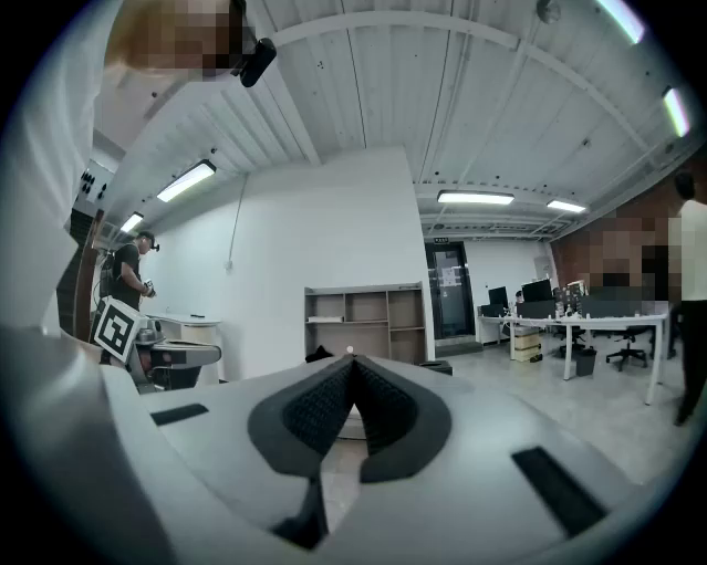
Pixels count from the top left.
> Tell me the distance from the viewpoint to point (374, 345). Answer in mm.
1274mm
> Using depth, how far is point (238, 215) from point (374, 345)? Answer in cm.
210.1cm
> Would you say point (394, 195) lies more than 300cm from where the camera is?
no
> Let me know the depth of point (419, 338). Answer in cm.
121.3cm
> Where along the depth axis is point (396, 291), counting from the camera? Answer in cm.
131.0cm
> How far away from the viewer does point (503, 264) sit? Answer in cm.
361.8cm
